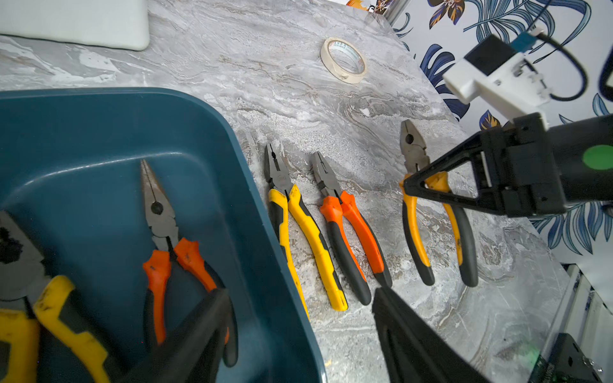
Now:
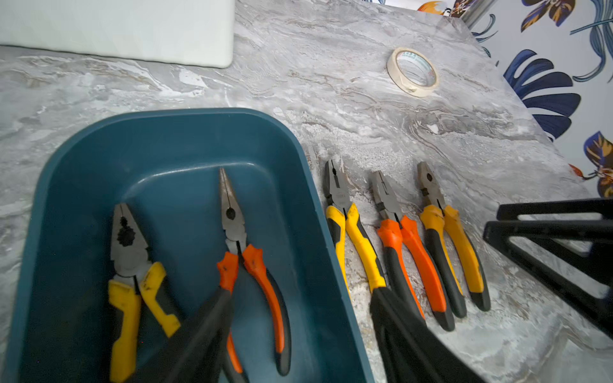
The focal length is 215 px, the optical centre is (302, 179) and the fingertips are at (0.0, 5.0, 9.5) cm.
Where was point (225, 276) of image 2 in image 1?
[154, 276]
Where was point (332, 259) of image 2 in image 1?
[272, 242]
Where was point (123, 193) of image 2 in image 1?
[2, 199]
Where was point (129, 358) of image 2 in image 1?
out of view
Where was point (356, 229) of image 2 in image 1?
[299, 208]
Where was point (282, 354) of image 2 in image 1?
[227, 345]
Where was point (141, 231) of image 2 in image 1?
[32, 242]
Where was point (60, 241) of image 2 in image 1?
out of view
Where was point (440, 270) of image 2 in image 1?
[376, 236]
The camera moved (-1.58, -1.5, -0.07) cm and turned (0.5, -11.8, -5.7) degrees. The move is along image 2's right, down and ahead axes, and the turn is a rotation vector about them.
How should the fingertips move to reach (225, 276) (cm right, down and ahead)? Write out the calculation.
Match in image 1: (154, 276)
Lens distortion: small
Without the rotation = (154, 276) rotated by (-0.5, 11.8, 5.7) degrees = (204, 256)
Shift in x = 204 - 225 = -21 px
Pixels from centre = 204 - 302 = -98 px
Depth = (focal length * move right - pixels from centre * move ahead) / shift = (215 * (-1.58) - (-98) * (-0.07)) / (-21) = (-339.7 - 6.86) / (-21) = -346.56 / (-21) = 16.5 cm
Right of the camera: about -5.9 cm
Down from the camera: about 7.0 cm
From the fingertips = (right, down, depth) - fingertips = (-5.9, 7.0, 16.5) - (0.0, 5.0, 9.5) = (-5.9, 2.0, 7.0) cm
Would the fingertips close on that exact spot? no
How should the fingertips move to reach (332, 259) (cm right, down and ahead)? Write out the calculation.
Match in image 1: (272, 242)
Lens distortion: small
Without the rotation = (272, 242) rotated by (-0.5, 11.8, 5.7) degrees = (310, 242)
Shift in x = 310 - 332 = -22 px
Pixels from centre = 310 - 302 = 8 px
Depth = (focal length * move right - pixels from centre * move ahead) / shift = (215 * (-1.58) - 8 * (-0.07)) / (-22) = (-339.7 - (-0.56)) / (-22) = -339.14 / (-22) = 15.4 cm
Right of the camera: about 2.2 cm
Down from the camera: about 5.4 cm
From the fingertips = (right, down, depth) - fingertips = (2.2, 5.4, 15.4) - (0.0, 5.0, 9.5) = (2.2, 0.4, 5.9) cm
Would the fingertips close on that exact spot? no
